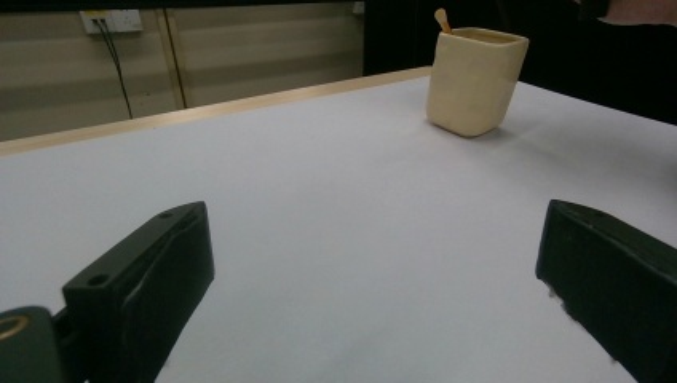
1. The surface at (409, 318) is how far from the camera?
~21.1 centimeters
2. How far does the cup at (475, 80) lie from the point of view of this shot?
~38.1 centimeters
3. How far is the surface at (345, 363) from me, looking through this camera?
~18.7 centimeters
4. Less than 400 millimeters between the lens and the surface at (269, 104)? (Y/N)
N
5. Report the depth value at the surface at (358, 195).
~31.6 centimeters
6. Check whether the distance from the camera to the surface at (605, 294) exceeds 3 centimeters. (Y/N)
Y
